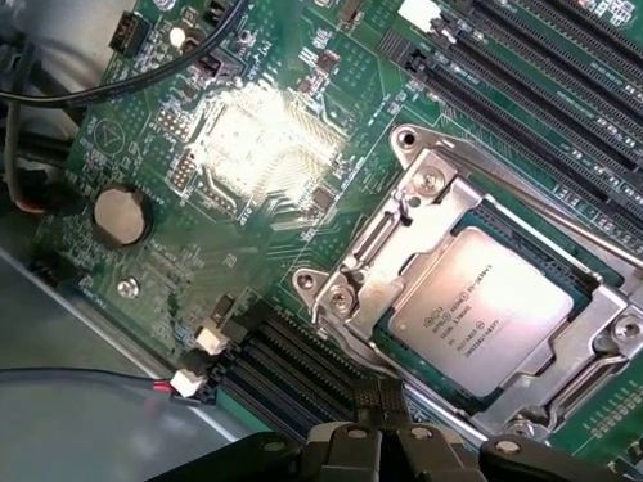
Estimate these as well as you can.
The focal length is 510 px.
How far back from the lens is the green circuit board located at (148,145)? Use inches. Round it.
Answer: roughly 7 in
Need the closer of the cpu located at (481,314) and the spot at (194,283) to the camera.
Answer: the cpu located at (481,314)
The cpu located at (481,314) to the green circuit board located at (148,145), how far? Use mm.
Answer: roughly 120 mm
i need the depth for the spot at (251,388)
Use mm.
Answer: roughly 177 mm
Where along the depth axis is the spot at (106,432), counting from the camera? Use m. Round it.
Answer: roughly 0.16 m
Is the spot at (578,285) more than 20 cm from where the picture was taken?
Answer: no
